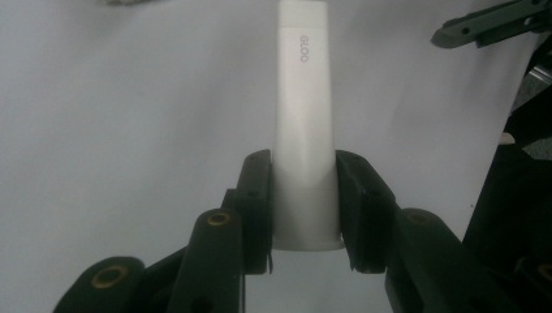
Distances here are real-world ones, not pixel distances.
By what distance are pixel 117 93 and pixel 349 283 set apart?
0.179 metres

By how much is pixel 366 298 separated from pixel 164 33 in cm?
20.7

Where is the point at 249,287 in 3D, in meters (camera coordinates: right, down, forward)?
(-0.015, 0.072, 0.155)

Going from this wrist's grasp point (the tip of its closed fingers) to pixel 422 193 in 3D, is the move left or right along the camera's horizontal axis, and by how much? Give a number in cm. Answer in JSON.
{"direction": "right", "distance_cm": 8.5}

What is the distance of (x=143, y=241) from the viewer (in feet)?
0.503

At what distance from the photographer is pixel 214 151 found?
171 mm

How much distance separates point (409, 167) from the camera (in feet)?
0.611

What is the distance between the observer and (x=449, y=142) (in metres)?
0.195

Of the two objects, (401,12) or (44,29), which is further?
(401,12)

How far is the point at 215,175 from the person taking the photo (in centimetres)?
16.7

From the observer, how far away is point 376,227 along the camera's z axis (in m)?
0.074

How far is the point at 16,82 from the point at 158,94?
0.080 meters

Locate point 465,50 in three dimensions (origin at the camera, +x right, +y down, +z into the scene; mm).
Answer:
(147, -83, 218)

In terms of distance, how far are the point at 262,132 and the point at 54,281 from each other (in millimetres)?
135

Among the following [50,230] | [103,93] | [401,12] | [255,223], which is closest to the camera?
[255,223]

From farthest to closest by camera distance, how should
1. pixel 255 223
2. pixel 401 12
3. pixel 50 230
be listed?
pixel 401 12 → pixel 50 230 → pixel 255 223

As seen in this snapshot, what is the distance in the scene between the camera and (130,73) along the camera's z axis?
0.175 meters

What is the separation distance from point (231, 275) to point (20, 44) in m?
0.207

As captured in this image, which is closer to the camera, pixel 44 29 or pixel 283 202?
pixel 283 202

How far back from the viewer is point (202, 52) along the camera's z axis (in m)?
0.185

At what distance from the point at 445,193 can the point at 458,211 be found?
0.047 ft

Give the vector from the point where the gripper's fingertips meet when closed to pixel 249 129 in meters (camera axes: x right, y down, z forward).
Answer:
(-0.027, -0.024, 0.064)

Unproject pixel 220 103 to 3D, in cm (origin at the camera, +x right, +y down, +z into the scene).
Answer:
(-3.5, -3.3, 17.8)

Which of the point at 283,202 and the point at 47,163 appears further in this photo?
the point at 47,163

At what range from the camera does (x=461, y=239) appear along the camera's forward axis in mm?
183

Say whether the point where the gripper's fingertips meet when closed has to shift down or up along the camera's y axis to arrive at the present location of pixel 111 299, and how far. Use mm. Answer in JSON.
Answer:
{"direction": "down", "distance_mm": 18}

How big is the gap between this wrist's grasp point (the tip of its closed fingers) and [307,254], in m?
0.071
